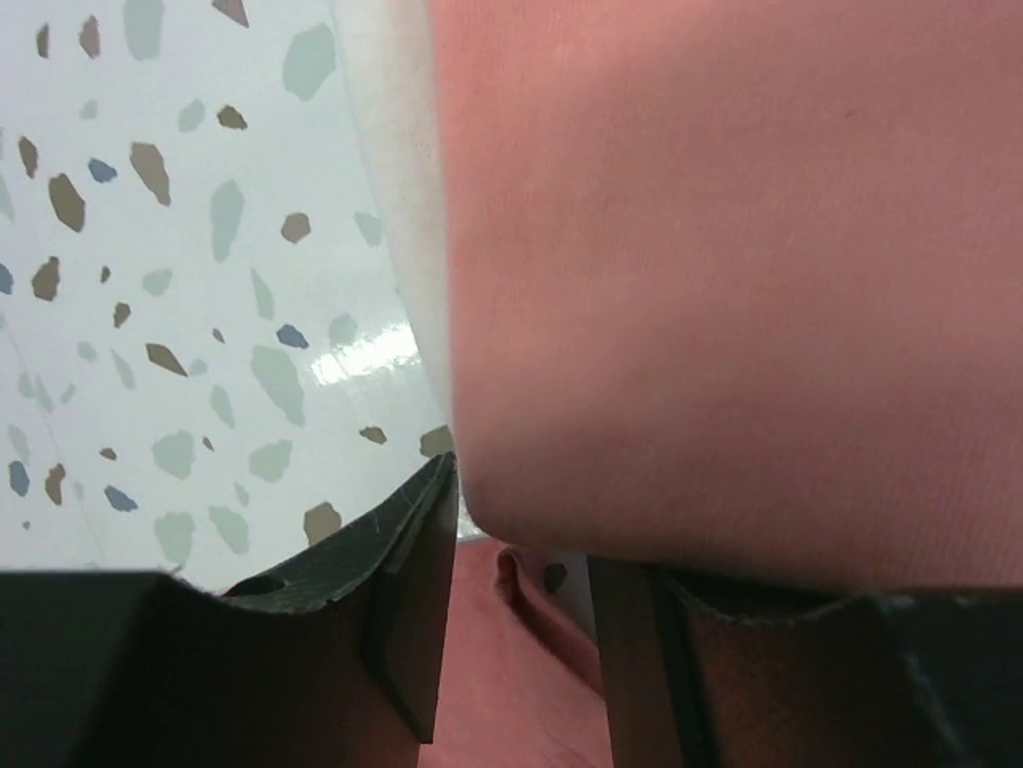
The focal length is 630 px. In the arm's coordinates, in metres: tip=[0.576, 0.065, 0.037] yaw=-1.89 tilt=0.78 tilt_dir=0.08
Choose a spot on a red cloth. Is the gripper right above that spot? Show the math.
Red cloth: at (536, 640)
Where the gripper would land: (542, 452)
Gap right in the image ≈ 0.007 m
Gap up in the image ≈ -0.039 m
Image right, in the arm's axes = (cos(yaw), sin(yaw)) = (cos(-1.89), sin(-1.89)) = (-0.314, -0.949)
Image up, in the arm's axes = (-sin(yaw), cos(yaw)) = (0.949, -0.314)
Move = gap right × image right + gap up × image up = 0.007 × (-0.314, -0.949) + (-0.039) × (0.949, -0.314) = (-0.039, 0.006) m
Goal = tip + move = (0.576, 0.065) + (-0.039, 0.006) = (0.537, 0.071) m
Length of the move = √((-0.039)² + 0.006²) = 0.039 m
Lined up (within 0.02 m)? 0.039 ≥ 0.02, so no
